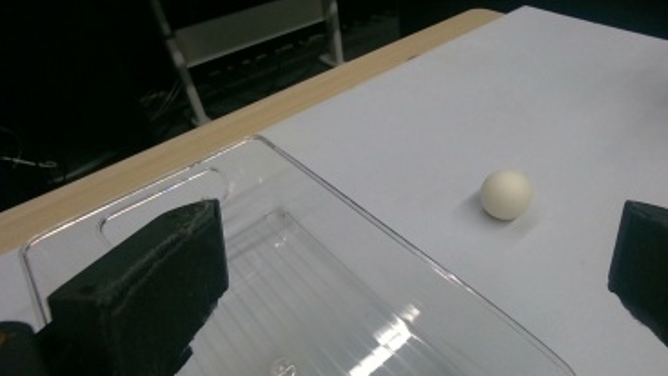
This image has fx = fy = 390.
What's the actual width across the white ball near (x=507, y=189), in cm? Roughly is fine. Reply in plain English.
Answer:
The width across the white ball near (x=507, y=189) works out to 4 cm.
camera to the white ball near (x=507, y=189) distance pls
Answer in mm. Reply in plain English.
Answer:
The distance from the camera to the white ball near (x=507, y=189) is 299 mm.
